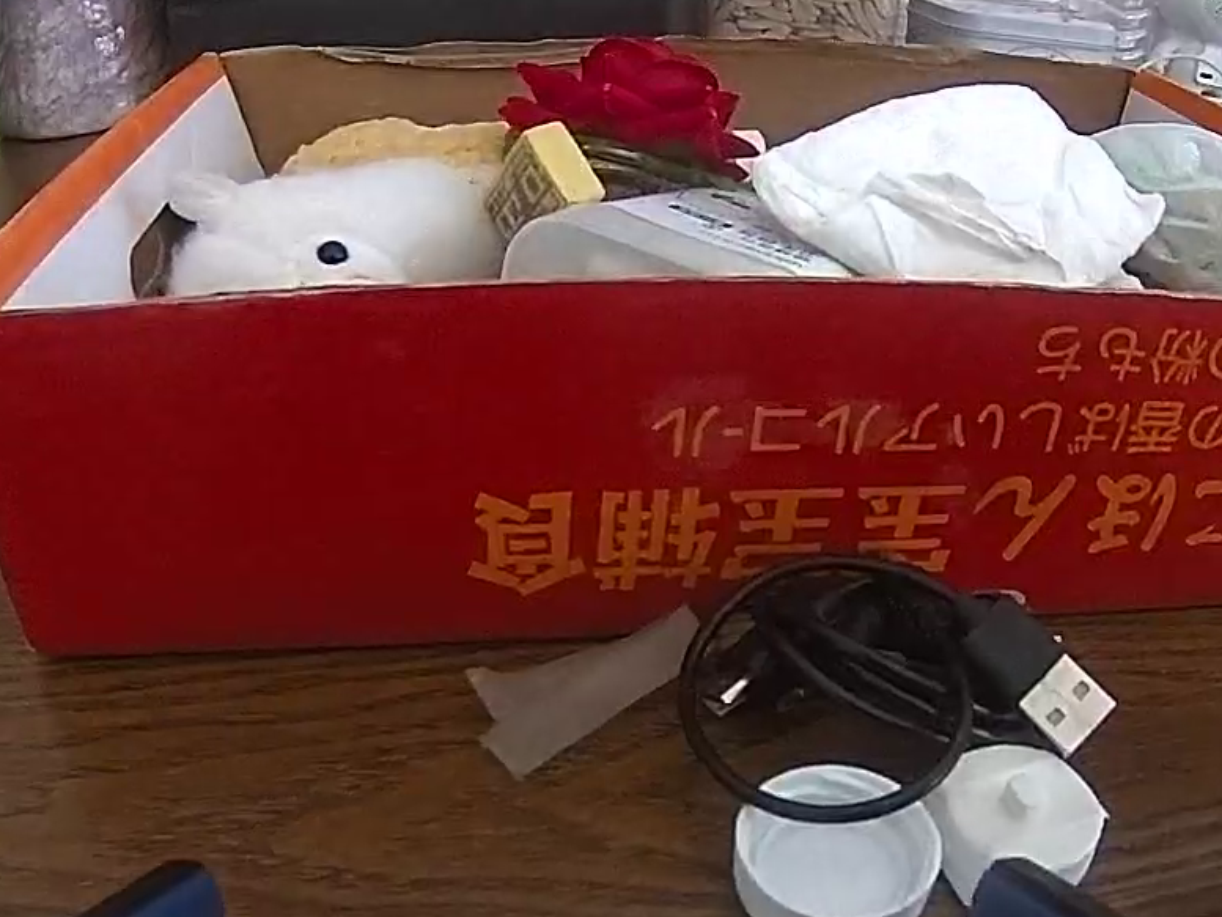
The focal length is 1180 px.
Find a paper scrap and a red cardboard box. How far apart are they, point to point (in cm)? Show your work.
Paper scrap: pixel (568, 702), depth ~ 19.3 cm
Red cardboard box: pixel (763, 442), depth ~ 18.9 cm
Gap across the image ~ 5.3 cm
Depth gap = 19.3 - 18.9 = 0.4 cm
Distance = sqrt(gap across the image**2 + depth gap**2) = sqrt(5.3**2 + 0.4**2) = 5.3 cm
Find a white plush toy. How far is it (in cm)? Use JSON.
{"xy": [353, 232], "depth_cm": 24.1}
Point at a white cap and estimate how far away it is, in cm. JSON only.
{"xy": [835, 873], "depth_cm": 15.9}
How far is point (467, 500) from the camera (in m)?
0.191
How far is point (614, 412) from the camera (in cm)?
18.3
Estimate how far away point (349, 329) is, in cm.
17.0
